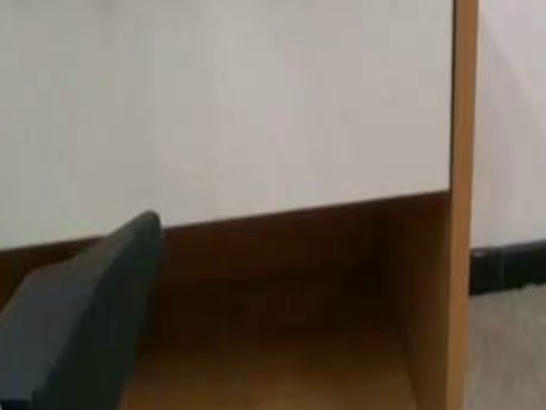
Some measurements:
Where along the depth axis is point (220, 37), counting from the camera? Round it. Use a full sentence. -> The estimated depth of point (220, 37) from the camera is 0.30 m.
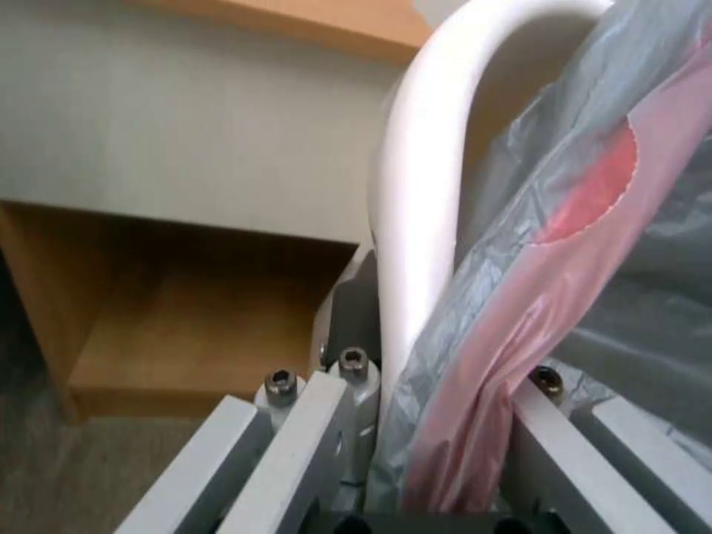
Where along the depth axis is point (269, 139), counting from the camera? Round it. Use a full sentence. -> The estimated depth of point (269, 139) from the camera is 0.31 m.
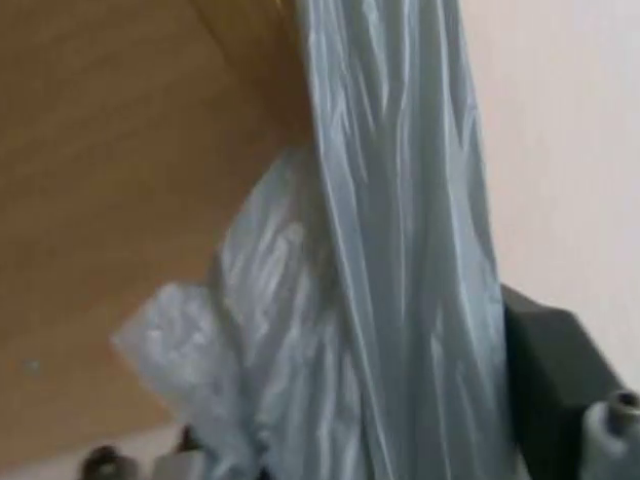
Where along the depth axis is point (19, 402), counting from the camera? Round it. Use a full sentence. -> The estimated depth of point (19, 402) from the camera is 0.27 m.
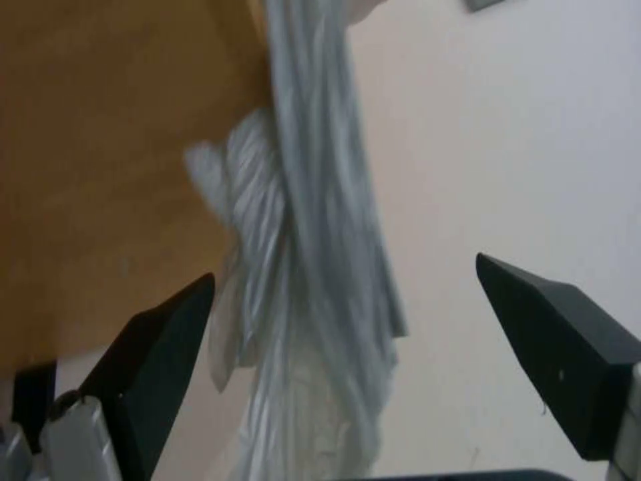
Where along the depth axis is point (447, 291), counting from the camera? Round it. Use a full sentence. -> The estimated depth of point (447, 291) from the camera is 0.35 m.
